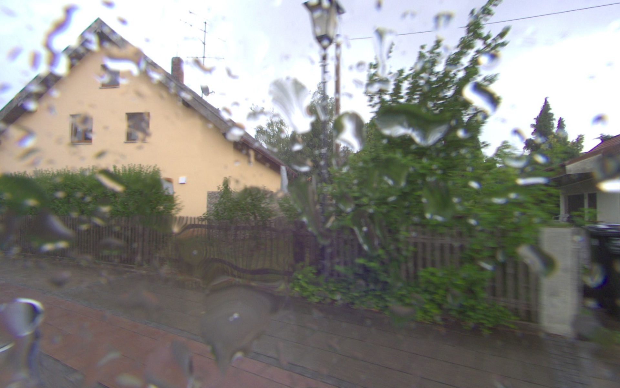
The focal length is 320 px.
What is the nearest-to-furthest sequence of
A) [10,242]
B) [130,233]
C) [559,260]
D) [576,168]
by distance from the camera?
[559,260] → [130,233] → [10,242] → [576,168]

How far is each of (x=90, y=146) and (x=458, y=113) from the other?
14592 mm

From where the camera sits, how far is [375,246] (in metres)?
4.48

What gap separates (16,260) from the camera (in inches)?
310

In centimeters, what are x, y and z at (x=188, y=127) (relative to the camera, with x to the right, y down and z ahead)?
(-495, -283, 1288)

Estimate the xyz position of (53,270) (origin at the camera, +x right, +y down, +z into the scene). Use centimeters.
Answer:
(-535, 141, 660)

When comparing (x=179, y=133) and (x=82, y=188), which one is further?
(x=179, y=133)

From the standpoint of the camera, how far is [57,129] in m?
13.7

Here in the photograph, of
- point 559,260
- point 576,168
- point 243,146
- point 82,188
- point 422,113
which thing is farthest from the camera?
point 576,168

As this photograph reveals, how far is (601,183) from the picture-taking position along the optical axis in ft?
59.5

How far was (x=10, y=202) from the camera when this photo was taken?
9.01m

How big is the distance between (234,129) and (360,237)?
29.2 ft

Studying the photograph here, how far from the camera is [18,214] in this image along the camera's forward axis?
349 inches

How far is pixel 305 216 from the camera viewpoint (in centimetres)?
1001

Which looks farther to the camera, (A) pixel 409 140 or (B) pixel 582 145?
(B) pixel 582 145

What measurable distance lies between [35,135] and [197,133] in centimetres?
748

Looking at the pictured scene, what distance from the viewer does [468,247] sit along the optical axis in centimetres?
377

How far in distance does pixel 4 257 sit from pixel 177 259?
198 inches

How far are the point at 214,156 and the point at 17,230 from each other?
20.6 feet

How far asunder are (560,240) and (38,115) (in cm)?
1828

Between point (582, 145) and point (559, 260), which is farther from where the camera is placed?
point (582, 145)

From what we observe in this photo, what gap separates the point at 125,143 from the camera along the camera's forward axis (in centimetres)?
1323

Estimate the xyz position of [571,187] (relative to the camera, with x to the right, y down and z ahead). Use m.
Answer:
(17.54, -0.83, 21.29)
